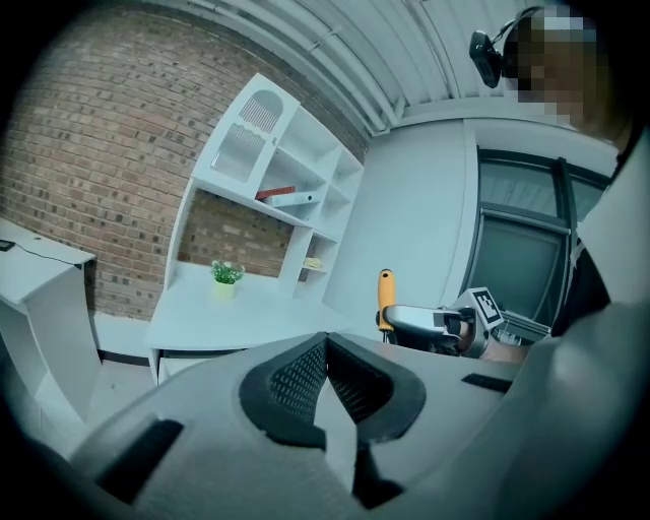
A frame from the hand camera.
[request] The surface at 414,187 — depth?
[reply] About 1.134 m from the camera.
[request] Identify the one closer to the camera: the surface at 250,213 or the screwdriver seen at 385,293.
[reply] Pretty sure it's the screwdriver seen at 385,293.
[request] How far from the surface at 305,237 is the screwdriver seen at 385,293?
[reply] The distance is about 0.845 m.
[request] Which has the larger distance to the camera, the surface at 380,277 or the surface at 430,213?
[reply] Looks like the surface at 430,213.
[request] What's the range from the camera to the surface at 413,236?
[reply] Looks like 1.073 m.
